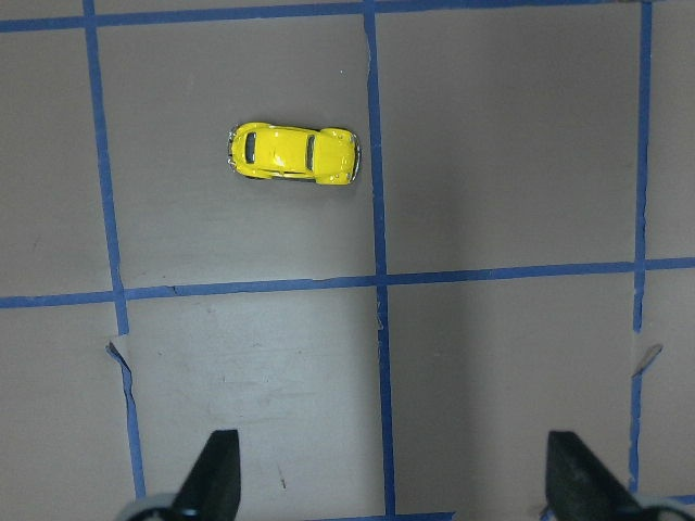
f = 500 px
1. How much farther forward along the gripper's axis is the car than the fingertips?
0.275 meters.
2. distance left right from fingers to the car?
Left 0.083 meters.
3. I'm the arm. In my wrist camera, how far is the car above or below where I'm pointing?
Up 0.122 meters.
